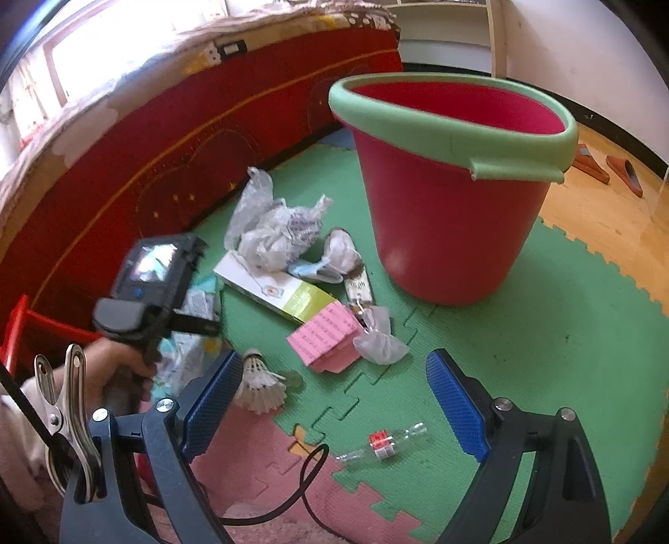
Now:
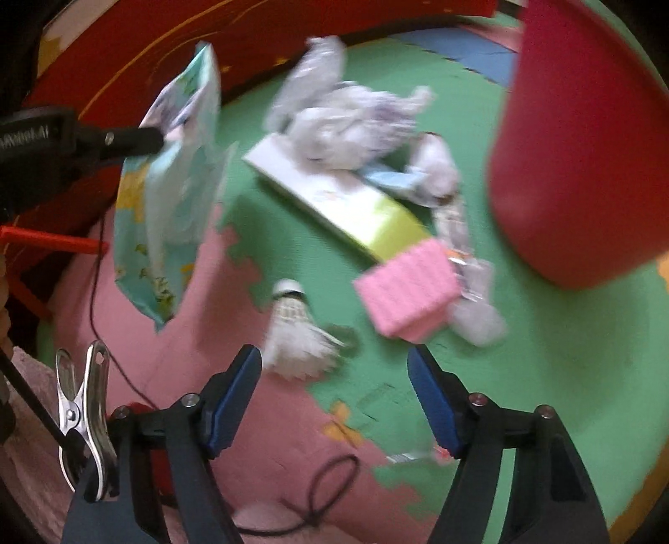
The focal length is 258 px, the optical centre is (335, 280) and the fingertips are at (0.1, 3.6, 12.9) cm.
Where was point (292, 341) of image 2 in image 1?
[257, 387]
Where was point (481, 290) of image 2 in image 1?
[376, 325]
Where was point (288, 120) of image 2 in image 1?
[239, 240]
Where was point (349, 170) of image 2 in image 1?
[281, 269]
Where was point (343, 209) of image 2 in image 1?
[280, 296]
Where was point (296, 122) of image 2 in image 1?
[243, 242]
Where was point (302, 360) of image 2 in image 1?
[266, 399]
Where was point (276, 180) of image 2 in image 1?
[236, 283]
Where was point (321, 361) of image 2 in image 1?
[279, 398]
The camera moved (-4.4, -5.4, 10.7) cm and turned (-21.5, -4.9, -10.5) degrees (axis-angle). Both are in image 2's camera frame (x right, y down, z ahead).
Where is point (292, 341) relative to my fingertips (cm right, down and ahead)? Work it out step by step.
Match in image 1: (257, 387)
Lens distortion: too large to triangulate
Estimated depth ≈ 18.0 cm
Right of the camera ≈ -3.1 cm
Down from the camera ≈ 4.4 cm
Offset = (right, down, depth) − fingertips = (-3.1, 4.4, 18.0) − (0.1, 3.6, 12.9) = (-3.2, 0.8, 5.1) cm
Between the fingers? no
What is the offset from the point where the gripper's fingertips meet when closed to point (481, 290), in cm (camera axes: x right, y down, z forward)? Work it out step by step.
Match in image 1: (376, 325)
Lens distortion: too large to triangulate
Estimated depth ≈ 17.8 cm
Right of the camera ≈ 11.4 cm
Down from the camera ≈ 0.7 cm
Offset = (right, down, depth) − fingertips = (11.4, 0.7, 17.8) − (0.1, 3.6, 12.9) = (11.3, -2.9, 4.9) cm
Between the fingers? no
